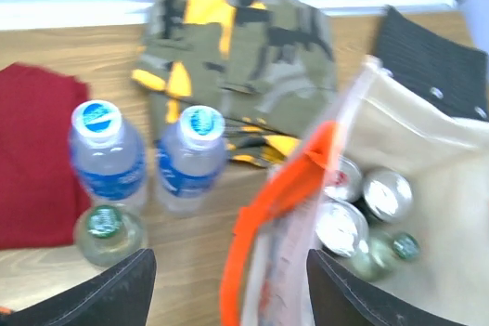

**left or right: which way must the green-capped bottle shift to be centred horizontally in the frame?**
right

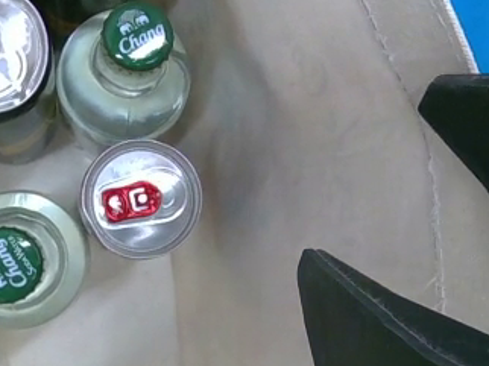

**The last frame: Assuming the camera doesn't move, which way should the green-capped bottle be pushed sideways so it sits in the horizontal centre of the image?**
right

